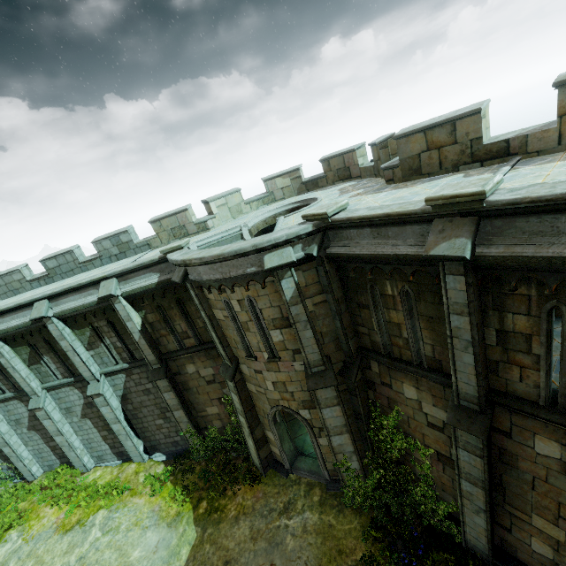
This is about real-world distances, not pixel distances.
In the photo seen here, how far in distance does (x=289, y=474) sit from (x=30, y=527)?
13103mm

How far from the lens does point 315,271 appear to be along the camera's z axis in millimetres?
8438

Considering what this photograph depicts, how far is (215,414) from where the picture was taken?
14492mm

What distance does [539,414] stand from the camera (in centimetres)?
582

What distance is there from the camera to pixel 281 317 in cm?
909

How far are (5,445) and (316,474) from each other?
688 inches

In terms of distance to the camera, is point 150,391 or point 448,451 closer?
point 448,451

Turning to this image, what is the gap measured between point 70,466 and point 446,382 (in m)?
20.9

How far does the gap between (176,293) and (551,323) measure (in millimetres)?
11859

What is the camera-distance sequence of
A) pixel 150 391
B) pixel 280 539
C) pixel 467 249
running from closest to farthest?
1. pixel 467 249
2. pixel 280 539
3. pixel 150 391

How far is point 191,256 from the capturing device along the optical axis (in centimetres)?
916

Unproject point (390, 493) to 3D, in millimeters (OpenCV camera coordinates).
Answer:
(3883, 7590, 10227)

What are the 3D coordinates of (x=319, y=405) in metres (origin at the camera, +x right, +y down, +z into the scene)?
(1.24, 4.15, 9.58)

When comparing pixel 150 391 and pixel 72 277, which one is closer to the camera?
pixel 150 391

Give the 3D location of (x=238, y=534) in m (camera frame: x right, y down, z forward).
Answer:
(-1.73, 9.74, 10.95)

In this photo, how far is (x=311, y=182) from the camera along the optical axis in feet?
51.7

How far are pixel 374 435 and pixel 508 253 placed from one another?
27.2 ft

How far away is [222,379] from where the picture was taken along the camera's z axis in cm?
1377

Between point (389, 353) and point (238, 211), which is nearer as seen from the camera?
point (389, 353)

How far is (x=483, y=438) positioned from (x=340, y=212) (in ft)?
20.5

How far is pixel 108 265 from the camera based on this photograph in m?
15.2

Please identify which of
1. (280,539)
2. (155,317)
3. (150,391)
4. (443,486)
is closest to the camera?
(443,486)

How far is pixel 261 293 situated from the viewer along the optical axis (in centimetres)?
884
